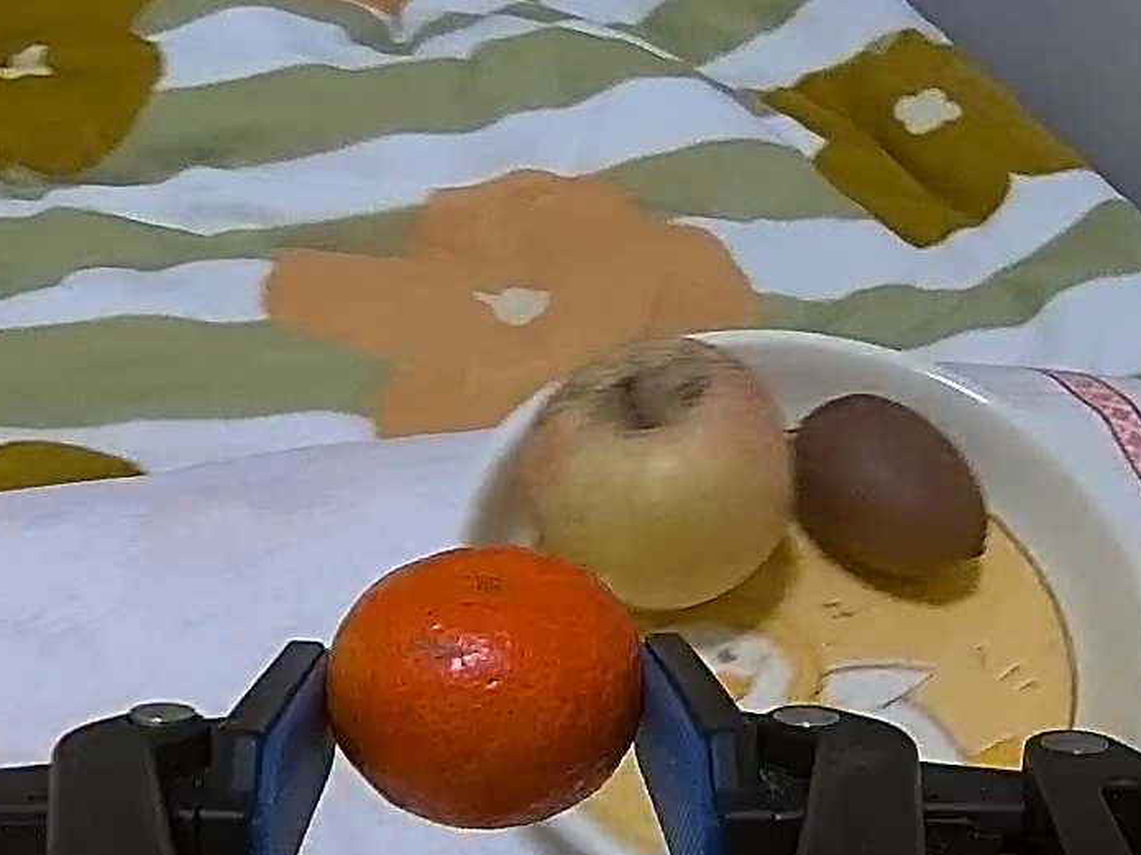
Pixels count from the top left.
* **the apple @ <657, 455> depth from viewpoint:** 30.5 cm.
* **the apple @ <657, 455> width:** 6.9 cm.
